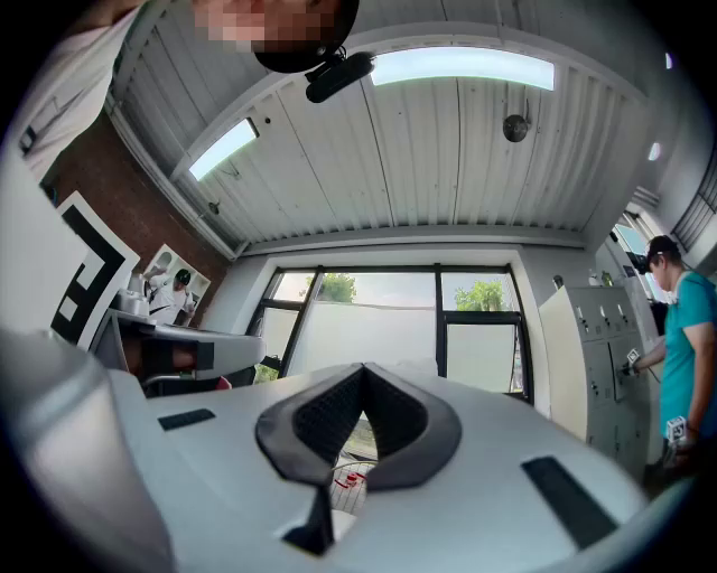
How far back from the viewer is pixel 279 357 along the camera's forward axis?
2.02 meters

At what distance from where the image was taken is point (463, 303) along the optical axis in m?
1.70

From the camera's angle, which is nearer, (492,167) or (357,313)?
(492,167)

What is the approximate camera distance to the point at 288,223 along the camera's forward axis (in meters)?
2.30

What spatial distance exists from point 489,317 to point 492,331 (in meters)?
0.16

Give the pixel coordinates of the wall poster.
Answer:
[99, 260]

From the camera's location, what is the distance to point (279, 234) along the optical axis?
2552 mm

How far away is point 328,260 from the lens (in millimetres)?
2397

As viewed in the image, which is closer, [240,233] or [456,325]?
[456,325]

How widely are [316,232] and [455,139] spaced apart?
2.00 meters

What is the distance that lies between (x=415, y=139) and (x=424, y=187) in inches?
18.84

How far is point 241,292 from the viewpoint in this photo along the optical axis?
2420 mm

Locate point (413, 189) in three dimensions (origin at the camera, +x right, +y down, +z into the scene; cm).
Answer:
(52.9, -93.2, 155.7)

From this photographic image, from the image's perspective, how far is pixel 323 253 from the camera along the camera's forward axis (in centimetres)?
229.8

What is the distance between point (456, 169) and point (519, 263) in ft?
3.88

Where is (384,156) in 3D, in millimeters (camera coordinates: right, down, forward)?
(210, -1146, 1333)

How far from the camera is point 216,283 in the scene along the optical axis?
8.701 feet

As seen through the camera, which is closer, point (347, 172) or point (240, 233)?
point (347, 172)
